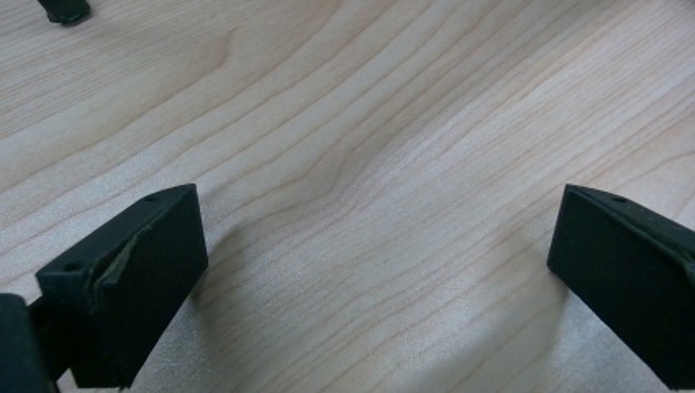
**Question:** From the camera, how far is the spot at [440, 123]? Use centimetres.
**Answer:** 8.8cm

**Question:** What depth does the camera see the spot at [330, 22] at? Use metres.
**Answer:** 0.102m

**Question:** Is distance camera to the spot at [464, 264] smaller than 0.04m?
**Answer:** no

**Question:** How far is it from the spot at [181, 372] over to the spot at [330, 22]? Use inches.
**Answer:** 3.7in

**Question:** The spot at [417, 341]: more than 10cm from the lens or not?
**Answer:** no

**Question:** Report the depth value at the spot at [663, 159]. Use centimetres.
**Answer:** 8.5cm

